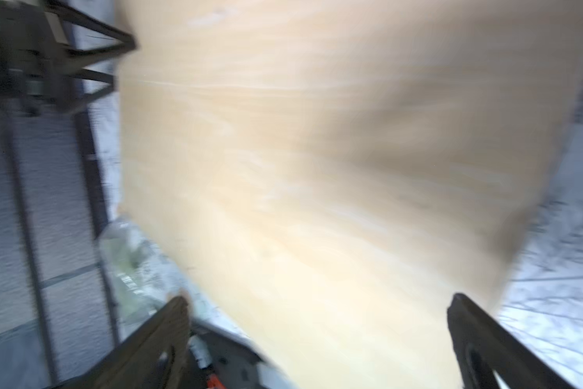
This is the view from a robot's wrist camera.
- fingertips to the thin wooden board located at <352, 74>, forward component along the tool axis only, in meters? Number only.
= 0.097
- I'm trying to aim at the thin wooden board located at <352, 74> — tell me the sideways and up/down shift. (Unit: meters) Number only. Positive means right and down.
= [0.020, -0.061]
